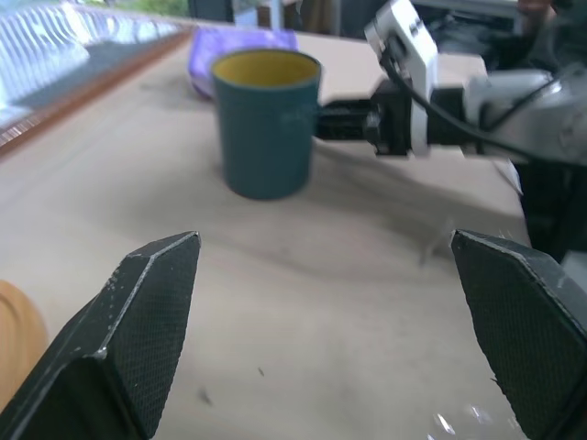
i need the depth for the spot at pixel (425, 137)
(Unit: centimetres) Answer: 26.1 centimetres.
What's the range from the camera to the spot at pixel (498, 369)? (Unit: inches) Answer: 3.1 inches.
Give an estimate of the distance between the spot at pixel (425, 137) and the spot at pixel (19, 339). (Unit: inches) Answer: 10.7 inches.
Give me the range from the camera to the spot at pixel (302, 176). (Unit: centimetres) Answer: 28.8 centimetres.
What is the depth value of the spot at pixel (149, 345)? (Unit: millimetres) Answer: 68 millimetres.
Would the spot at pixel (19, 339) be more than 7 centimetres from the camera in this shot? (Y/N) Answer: Y.
